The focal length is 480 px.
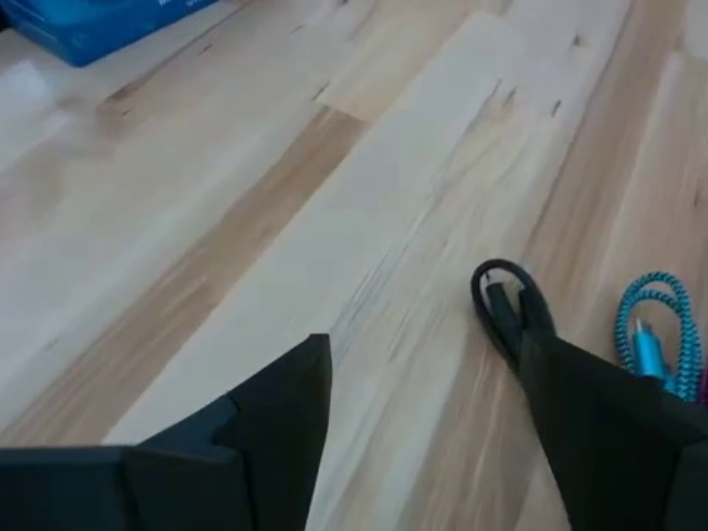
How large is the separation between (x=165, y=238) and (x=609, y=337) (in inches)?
7.32

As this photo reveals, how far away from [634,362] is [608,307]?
0.093ft

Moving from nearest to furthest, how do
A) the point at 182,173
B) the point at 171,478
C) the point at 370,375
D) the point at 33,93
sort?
the point at 171,478 → the point at 370,375 → the point at 182,173 → the point at 33,93

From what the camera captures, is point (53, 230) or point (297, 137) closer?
point (53, 230)

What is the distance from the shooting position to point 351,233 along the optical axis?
0.209m

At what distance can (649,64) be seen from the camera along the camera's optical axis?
0.964 ft

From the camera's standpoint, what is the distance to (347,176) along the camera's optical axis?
9.02 inches

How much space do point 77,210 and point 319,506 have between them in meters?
0.161

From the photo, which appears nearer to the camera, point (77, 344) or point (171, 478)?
point (171, 478)

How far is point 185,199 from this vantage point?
0.218 metres

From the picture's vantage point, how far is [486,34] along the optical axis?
307 mm

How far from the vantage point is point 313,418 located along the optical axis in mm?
86

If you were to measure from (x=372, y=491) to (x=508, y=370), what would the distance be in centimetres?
6.5

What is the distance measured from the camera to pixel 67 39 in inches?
10.24

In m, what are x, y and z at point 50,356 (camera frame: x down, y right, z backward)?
(0.032, -0.107, -0.174)

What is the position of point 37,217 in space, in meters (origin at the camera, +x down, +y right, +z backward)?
(-0.020, -0.134, -0.210)

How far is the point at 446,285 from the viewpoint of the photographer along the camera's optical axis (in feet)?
0.640

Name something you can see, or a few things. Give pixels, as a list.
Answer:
- black cable (503,301)
